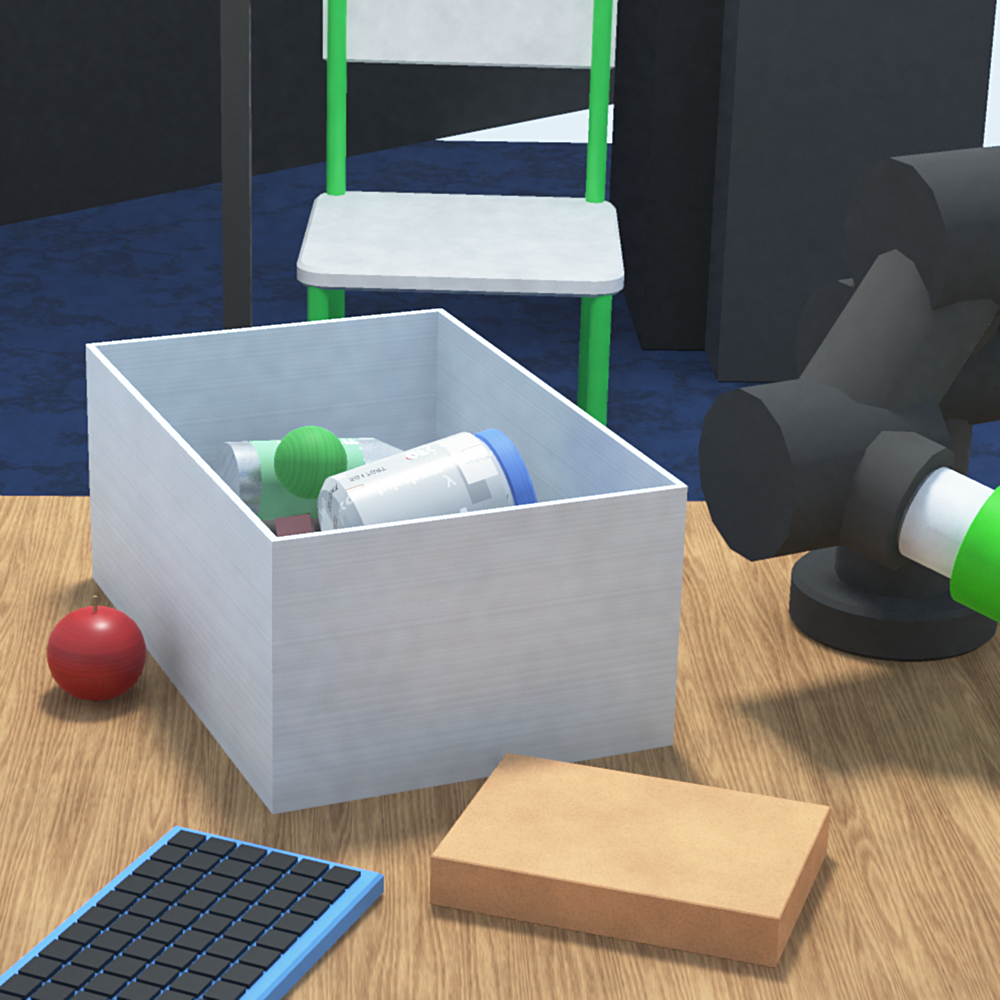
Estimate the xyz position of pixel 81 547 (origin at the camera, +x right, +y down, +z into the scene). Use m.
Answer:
(-0.299, 0.034, 1.949)

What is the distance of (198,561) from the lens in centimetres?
165.3

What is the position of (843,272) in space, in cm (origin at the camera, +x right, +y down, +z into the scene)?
(58.3, -38.6, 462.1)

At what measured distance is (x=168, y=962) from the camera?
54.52 inches

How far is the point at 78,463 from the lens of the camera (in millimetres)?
4222

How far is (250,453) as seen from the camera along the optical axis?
5.674 ft

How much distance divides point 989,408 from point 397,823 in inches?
19.72

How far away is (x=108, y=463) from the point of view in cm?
182.1

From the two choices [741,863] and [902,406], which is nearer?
[741,863]

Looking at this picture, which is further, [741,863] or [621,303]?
[621,303]

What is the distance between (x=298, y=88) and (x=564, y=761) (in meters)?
4.462

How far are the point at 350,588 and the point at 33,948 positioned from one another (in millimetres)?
279

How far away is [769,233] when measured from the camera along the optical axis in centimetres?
458.9

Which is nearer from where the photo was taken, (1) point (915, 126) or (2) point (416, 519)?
(2) point (416, 519)

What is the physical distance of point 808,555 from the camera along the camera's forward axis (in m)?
1.880

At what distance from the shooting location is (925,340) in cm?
167.4

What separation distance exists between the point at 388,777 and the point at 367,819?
3.6 centimetres
